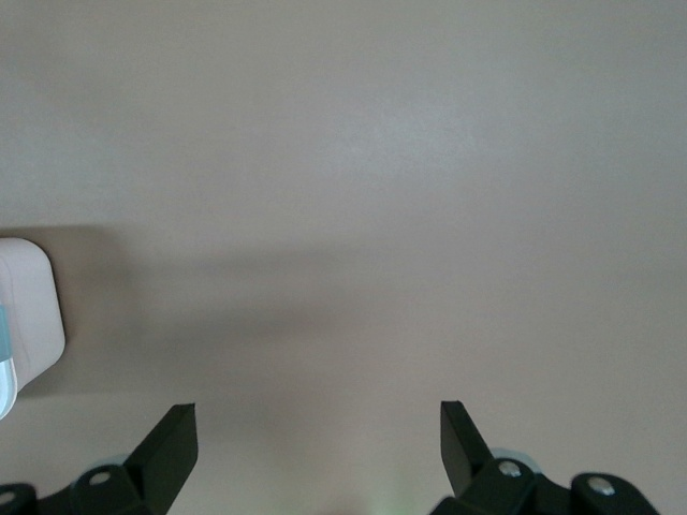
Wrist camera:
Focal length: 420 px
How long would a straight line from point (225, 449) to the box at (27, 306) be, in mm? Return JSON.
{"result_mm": 347}
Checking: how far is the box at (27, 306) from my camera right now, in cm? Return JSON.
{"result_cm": 52.3}
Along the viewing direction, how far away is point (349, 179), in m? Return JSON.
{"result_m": 0.579}
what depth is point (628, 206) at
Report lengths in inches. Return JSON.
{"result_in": 23.0}
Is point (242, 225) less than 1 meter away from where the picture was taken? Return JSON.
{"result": true}
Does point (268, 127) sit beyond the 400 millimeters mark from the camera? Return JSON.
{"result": true}
